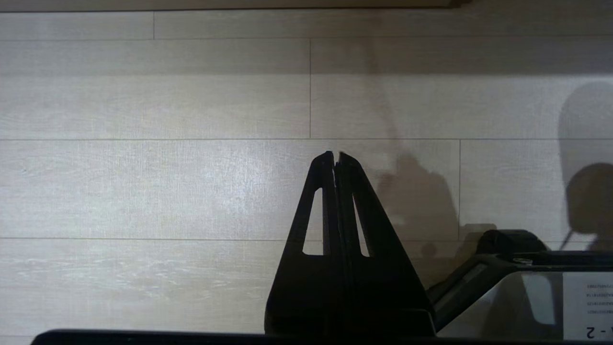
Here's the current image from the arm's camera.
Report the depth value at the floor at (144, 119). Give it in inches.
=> Roughly 23.9 inches.
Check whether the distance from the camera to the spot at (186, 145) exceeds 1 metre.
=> No
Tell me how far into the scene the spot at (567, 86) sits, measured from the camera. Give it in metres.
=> Roughly 0.585 metres from the viewpoint.
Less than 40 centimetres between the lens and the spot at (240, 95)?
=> No
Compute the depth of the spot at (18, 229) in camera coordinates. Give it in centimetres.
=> Around 61.7 centimetres.
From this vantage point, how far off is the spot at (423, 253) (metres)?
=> Estimated at 0.598 metres.
